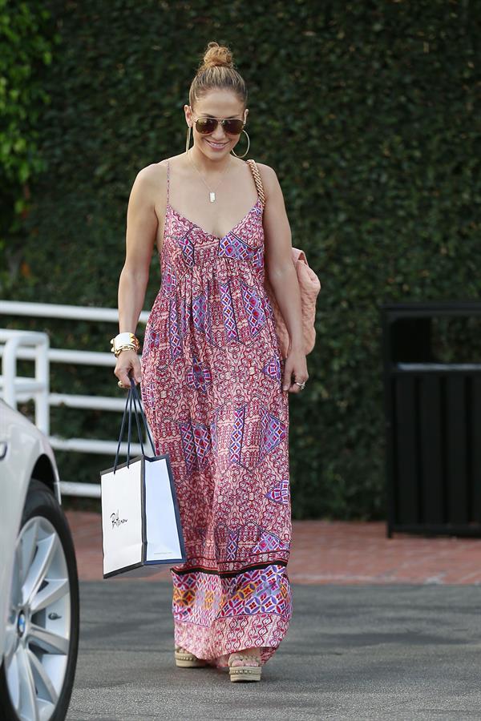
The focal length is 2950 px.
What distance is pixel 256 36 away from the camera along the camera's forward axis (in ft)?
59.5

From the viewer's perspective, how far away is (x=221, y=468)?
32.1 feet

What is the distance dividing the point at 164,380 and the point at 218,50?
1.15 meters

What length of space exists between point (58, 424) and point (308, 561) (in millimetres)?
3501

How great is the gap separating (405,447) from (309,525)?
161cm

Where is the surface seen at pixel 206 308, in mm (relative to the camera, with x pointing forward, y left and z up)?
(9833, 114, 175)

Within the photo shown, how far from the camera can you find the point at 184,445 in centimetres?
998

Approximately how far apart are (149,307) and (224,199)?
8.89 meters

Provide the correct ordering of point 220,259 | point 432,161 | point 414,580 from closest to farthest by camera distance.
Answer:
point 220,259, point 414,580, point 432,161

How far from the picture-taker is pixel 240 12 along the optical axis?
18.2 meters

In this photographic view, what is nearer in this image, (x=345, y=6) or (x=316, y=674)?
(x=316, y=674)

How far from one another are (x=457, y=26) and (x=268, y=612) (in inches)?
340

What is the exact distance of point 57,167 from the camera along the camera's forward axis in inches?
755

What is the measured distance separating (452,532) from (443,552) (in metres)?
0.51

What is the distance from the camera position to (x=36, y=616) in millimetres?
7629

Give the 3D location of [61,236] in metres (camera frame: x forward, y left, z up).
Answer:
(19.22, 1.17, 0.81)

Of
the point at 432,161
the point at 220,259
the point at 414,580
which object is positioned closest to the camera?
the point at 220,259

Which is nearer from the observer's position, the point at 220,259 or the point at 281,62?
the point at 220,259

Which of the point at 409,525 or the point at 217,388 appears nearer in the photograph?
the point at 217,388

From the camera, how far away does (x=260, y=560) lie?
9.80 m

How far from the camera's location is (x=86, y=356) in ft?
59.6

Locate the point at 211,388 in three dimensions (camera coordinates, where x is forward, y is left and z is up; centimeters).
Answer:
(993, 10, -10)

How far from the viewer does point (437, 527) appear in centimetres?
1676
